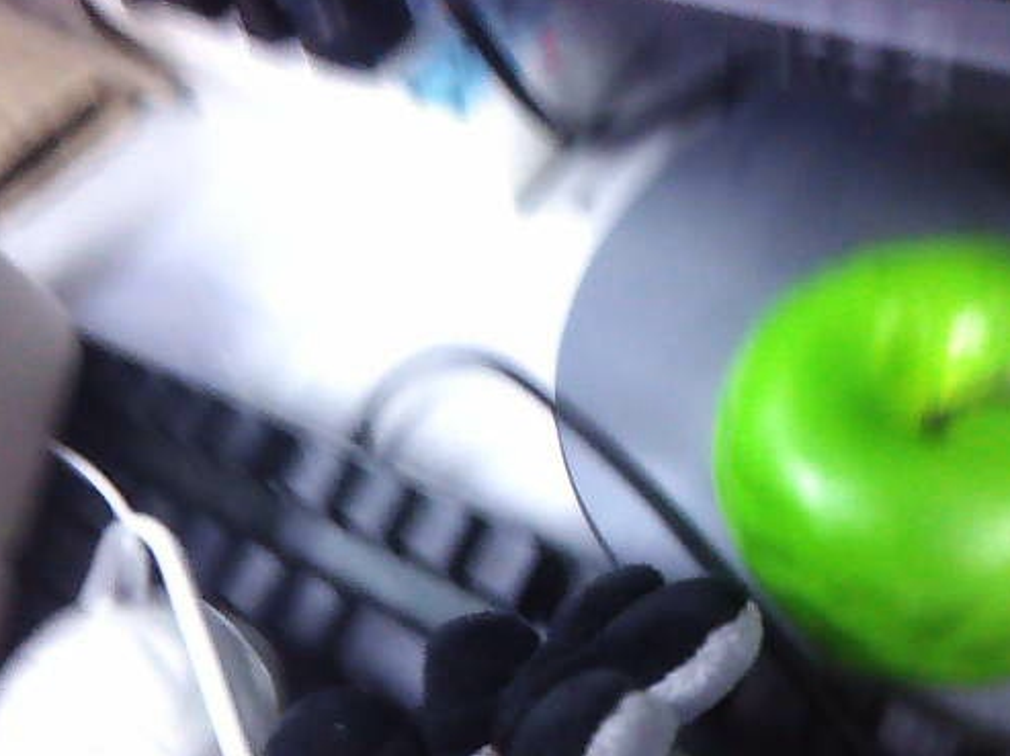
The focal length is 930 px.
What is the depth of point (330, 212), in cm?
33.9
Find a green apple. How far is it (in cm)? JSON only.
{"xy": [945, 425], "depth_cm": 14.8}
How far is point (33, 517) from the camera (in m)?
0.249
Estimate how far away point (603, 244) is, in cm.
27.7
